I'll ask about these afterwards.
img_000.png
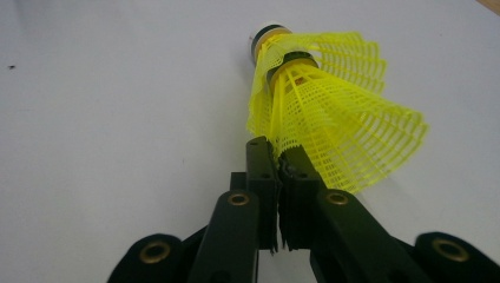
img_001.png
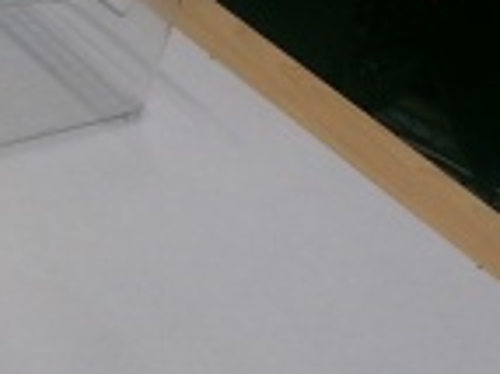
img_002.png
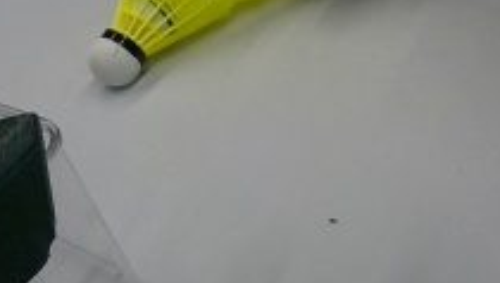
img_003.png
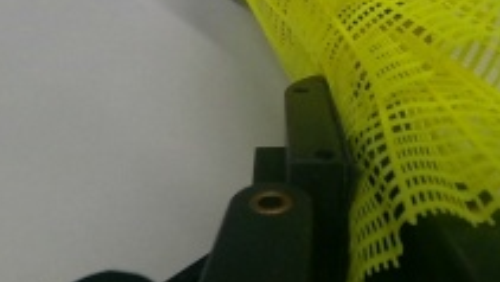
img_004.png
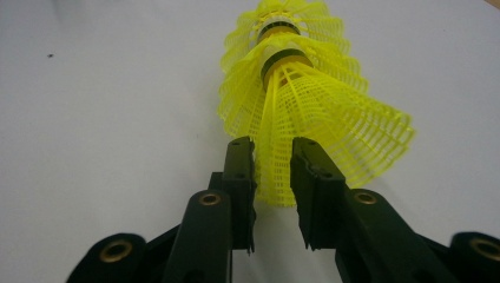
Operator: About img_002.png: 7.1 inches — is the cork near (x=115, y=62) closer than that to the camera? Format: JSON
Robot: {"result": false}
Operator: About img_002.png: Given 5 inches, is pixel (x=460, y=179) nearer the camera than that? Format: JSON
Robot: {"result": false}
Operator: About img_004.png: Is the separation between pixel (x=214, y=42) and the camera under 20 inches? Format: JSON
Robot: {"result": true}
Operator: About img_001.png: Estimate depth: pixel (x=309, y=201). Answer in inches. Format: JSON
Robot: {"result_in": 15.3}
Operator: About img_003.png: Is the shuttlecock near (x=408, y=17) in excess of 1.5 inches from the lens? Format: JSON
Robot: {"result": true}
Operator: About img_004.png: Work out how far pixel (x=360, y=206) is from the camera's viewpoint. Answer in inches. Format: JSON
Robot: {"result_in": 2.5}
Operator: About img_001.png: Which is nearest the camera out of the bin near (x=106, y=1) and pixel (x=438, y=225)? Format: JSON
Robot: {"result": "bin near (x=106, y=1)"}
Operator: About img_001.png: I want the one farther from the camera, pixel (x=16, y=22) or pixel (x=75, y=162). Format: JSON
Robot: {"result": "pixel (x=75, y=162)"}
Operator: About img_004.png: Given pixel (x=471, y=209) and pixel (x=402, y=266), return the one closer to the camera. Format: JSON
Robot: {"result": "pixel (x=402, y=266)"}
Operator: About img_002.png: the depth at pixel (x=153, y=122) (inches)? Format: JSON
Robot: {"result_in": 10.1}
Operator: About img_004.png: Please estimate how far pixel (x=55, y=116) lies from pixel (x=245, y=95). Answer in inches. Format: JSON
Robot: {"result_in": 4.1}
